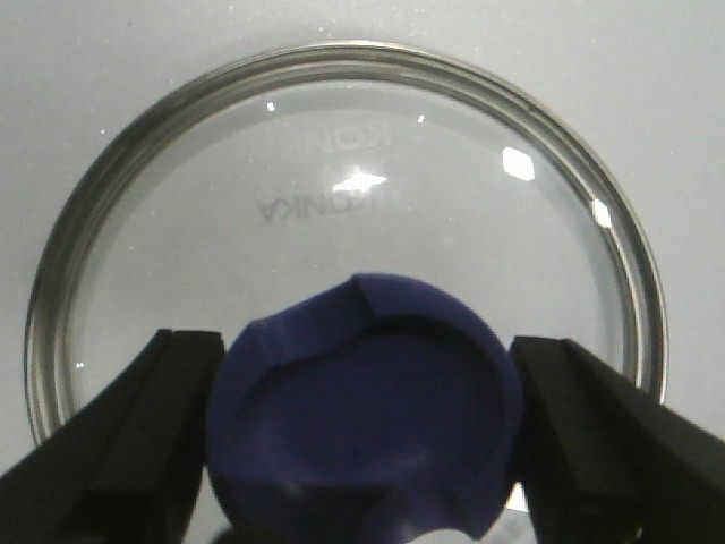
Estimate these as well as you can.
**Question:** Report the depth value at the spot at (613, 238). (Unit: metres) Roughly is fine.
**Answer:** 0.16 metres

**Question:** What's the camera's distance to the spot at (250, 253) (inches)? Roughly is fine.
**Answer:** 6 inches

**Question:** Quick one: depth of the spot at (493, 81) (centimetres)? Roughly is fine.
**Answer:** 16 centimetres

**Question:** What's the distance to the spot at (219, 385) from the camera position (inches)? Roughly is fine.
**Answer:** 4 inches

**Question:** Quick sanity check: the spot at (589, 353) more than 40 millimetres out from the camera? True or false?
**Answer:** true

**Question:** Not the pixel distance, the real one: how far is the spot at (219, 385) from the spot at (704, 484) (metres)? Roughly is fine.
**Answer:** 0.07 metres

